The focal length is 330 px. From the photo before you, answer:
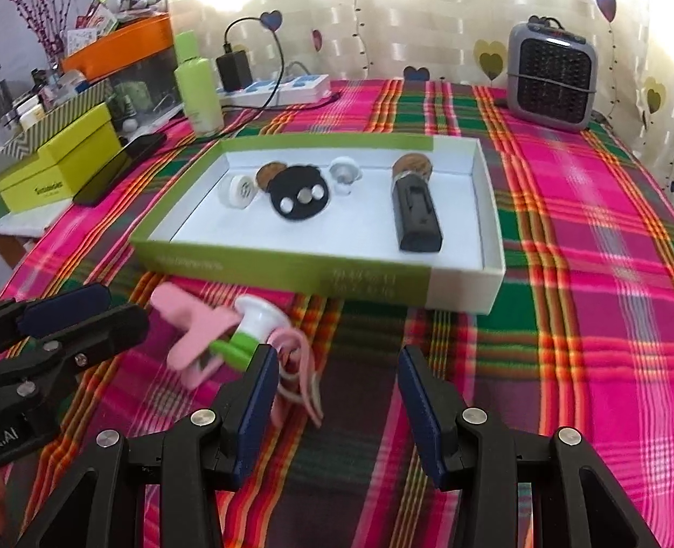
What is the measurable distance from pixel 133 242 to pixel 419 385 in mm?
209

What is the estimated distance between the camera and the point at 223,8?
0.462 metres

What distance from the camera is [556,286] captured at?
0.575 ft

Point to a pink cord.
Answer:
[301, 376]

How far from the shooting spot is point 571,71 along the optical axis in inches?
10.20

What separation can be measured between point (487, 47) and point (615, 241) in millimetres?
424

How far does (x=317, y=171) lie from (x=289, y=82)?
305 mm

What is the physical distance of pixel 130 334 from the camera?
0.119m

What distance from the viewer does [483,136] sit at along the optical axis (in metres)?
0.314

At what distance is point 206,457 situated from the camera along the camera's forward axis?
0.067 meters

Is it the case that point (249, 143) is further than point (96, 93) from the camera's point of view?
No

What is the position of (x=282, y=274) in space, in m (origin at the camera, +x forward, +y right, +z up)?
(0.186, -0.031, 0.000)

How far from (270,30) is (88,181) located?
43.0cm

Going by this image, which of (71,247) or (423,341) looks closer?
(423,341)

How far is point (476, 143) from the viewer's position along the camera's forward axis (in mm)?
236

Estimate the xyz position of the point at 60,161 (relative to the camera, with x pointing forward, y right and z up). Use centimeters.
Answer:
(33.5, -40.2, 16.1)

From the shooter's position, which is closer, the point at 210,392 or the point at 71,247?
the point at 210,392

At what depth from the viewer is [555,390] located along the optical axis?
133 millimetres
